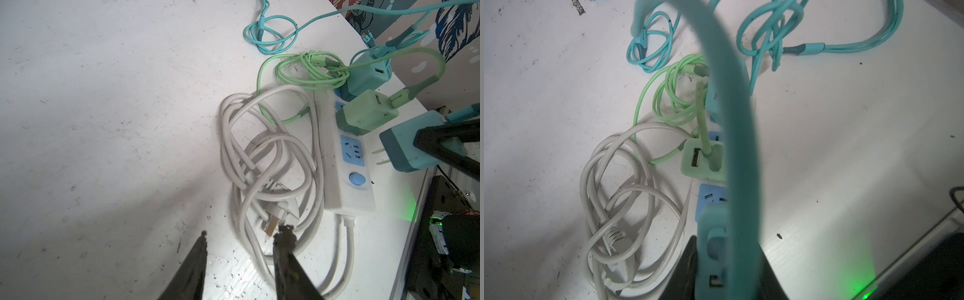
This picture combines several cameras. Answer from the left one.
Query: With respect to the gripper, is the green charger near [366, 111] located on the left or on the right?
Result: right
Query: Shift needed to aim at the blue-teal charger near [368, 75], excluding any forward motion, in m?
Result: right: 0.155; up: 0.069
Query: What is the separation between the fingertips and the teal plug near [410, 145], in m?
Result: 0.181
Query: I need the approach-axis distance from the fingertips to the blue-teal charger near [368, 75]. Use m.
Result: 0.149
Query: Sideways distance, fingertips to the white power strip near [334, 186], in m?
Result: right: 0.112
